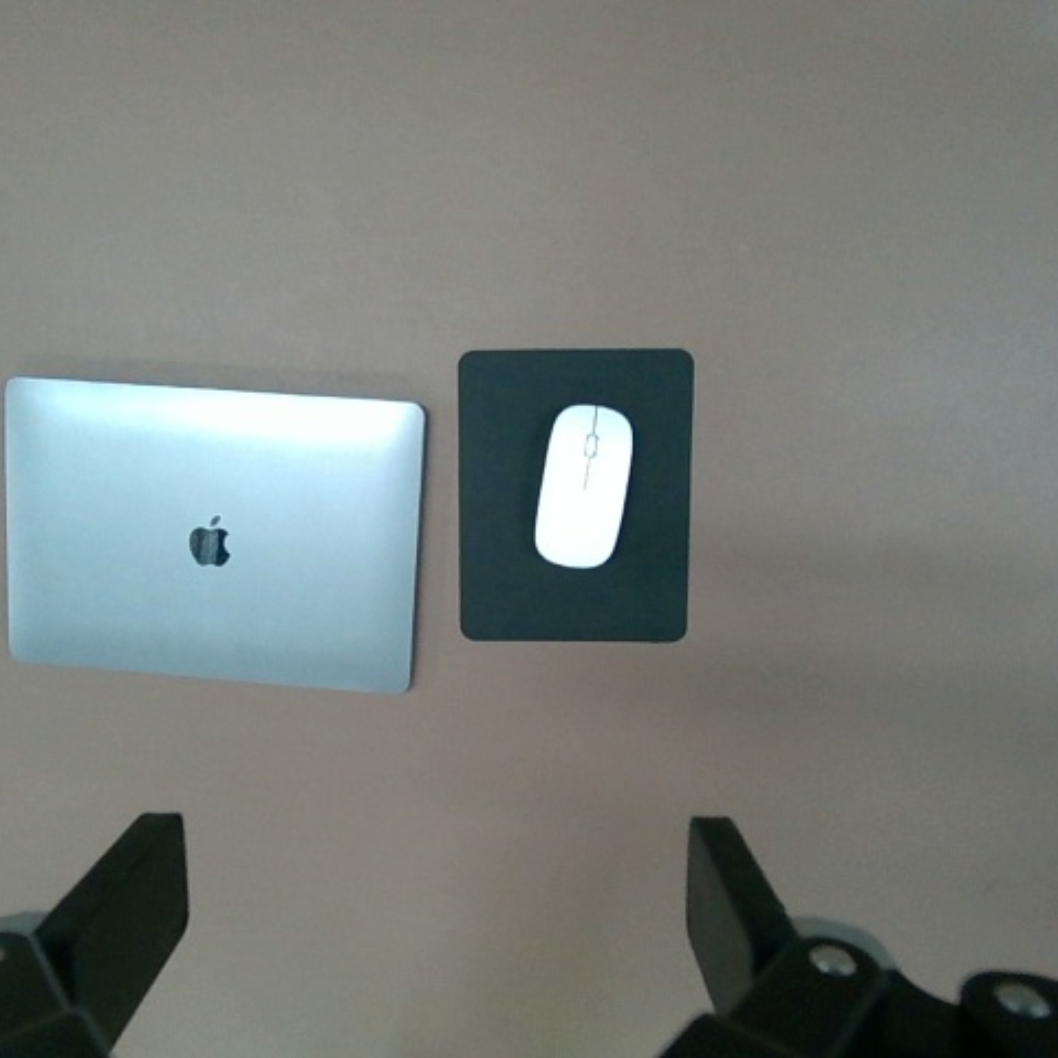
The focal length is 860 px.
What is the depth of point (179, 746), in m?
0.648
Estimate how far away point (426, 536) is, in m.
0.618
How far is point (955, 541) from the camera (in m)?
0.600
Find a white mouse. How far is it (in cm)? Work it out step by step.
Location: (594, 439)
Edges: (570, 568), (597, 407)
Size in the image = √((597 - 570)² + (568 - 407)²) = 163 px
Real size ≈ 11.2 cm
Depth = focal length × real size / size in the image = 860 × 11.2 / 163 = 59.1 cm
